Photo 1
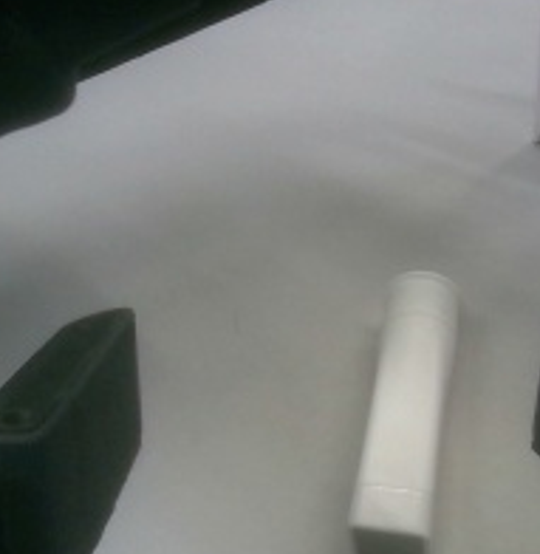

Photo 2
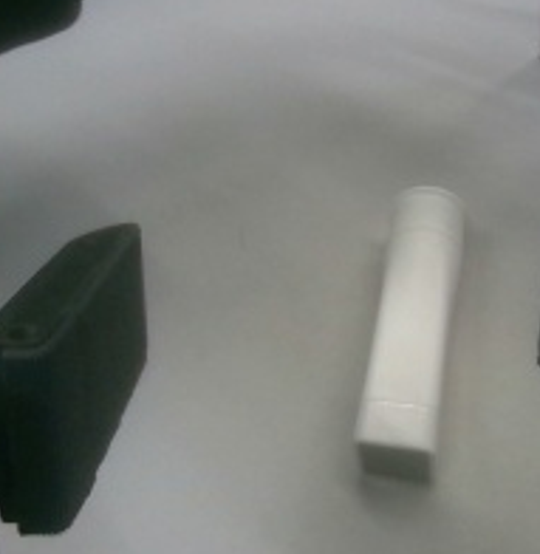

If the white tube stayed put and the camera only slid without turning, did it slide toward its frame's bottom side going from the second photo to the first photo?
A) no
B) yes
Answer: A) no
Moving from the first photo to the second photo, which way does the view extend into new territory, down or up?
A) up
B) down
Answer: B) down
